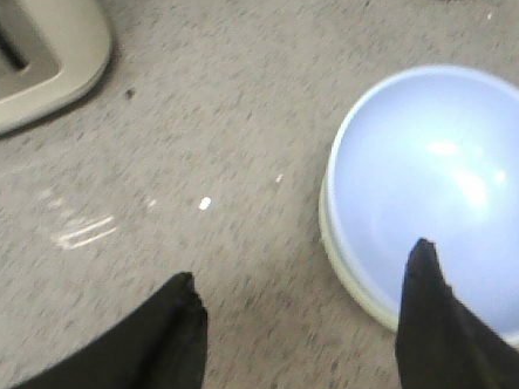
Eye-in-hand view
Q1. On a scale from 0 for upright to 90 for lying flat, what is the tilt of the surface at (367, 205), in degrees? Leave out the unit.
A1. 35

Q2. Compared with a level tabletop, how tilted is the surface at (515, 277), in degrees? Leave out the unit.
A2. 46

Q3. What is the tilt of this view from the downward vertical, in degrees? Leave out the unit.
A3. 23

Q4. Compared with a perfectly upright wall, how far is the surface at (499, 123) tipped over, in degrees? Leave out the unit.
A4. 21

